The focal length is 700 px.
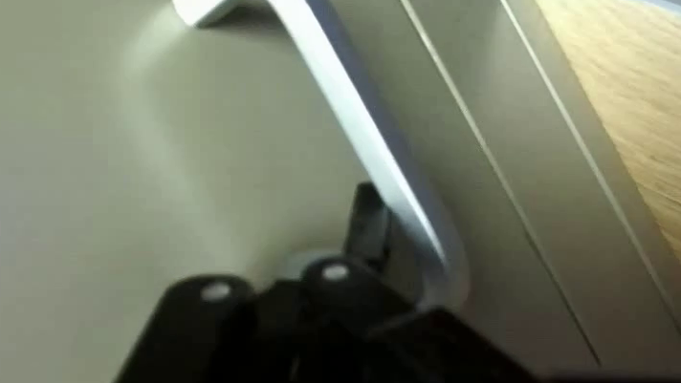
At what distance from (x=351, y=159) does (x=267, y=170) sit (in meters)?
0.030

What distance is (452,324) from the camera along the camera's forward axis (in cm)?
9.7

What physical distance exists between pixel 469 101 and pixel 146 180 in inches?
5.59

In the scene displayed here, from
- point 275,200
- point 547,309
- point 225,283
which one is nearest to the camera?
point 225,283

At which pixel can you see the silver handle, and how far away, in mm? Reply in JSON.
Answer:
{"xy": [347, 84], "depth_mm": 141}

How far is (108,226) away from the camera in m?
0.128

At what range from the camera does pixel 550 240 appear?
0.821 ft

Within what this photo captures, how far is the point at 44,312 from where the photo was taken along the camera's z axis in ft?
0.382

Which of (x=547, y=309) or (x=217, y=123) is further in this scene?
(x=547, y=309)

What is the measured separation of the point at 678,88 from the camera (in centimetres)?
31.4

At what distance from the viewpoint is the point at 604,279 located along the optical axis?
10.64 inches

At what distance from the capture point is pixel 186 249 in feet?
0.448

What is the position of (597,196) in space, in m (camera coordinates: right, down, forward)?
(0.113, 0.002, 0.299)

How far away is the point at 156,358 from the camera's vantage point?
10.0 centimetres

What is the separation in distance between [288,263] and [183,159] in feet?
0.099

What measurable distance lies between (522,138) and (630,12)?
10.4 centimetres

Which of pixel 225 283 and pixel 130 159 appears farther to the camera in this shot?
pixel 130 159

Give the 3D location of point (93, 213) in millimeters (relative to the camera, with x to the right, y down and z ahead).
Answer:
(-42, 4, 128)
